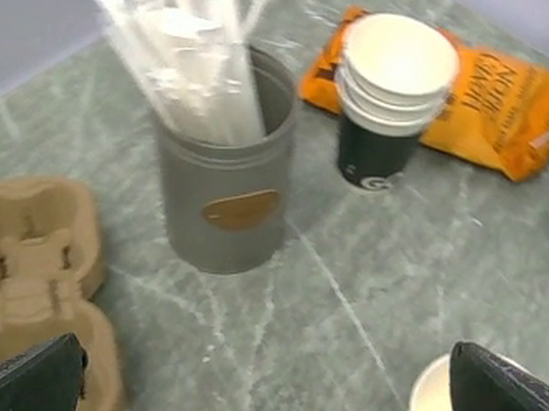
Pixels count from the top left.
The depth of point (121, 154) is 61.7 cm.
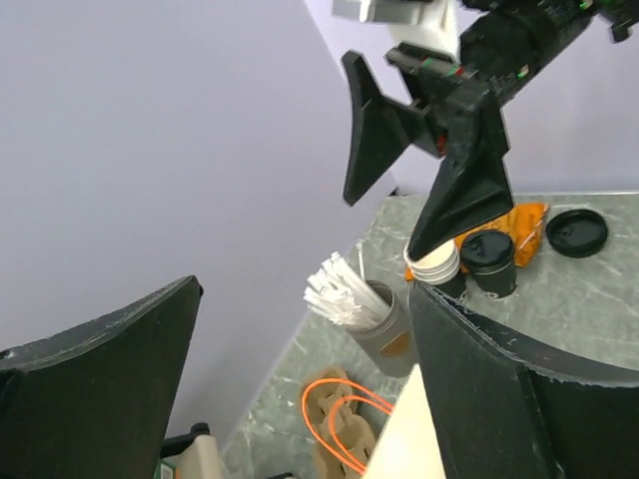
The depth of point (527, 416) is 6.6 cm.
